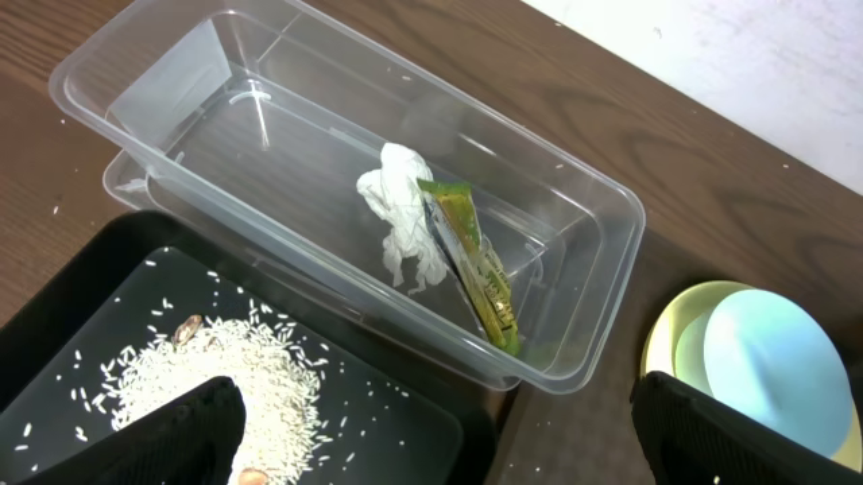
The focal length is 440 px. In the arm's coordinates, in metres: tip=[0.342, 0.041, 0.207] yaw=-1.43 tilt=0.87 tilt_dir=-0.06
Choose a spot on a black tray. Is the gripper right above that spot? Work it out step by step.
Black tray: at (433, 418)
Where the gripper would land: (357, 414)
Gap right in the image: about 0.051 m
Gap up in the image: about -0.002 m
Image right, in the arm's axes = (cos(yaw), sin(yaw)) = (cos(-1.43), sin(-1.43)) = (0.140, -0.990)
Image up, in the arm's axes = (-sin(yaw), cos(yaw)) = (0.990, 0.140)
Move = gap right * image right + gap up * image up = 0.051 * (0.140, -0.990) + (-0.002) * (0.990, 0.140) = (0.005, -0.051) m
Goal = tip + move = (0.342, 0.041) + (0.005, -0.051) = (0.347, -0.010) m
Distance to move = sqrt(0.005^2 + (-0.051)^2) = 0.051 m
Lined up (within 0.02 m)? 0.051 >= 0.02, so no
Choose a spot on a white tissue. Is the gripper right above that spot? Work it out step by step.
White tissue: at (387, 187)
Where the gripper would land: (357, 414)
Gap right in the image: about 0.007 m
Gap up in the image: about 0.149 m
Image right, in the arm's axes = (cos(yaw), sin(yaw)) = (cos(-1.43), sin(-1.43)) = (0.140, -0.990)
Image up, in the arm's axes = (-sin(yaw), cos(yaw)) = (0.990, 0.140)
Move = gap right * image right + gap up * image up = 0.007 * (0.140, -0.990) + 0.149 * (0.990, 0.140) = (0.148, 0.014) m
Goal = tip + move = (0.342, 0.041) + (0.148, 0.014) = (0.490, 0.055) m
Distance to move = sqrt(0.148^2 + 0.014^2) = 0.149 m
Lined up (within 0.02 m)? 0.149 >= 0.02, so no
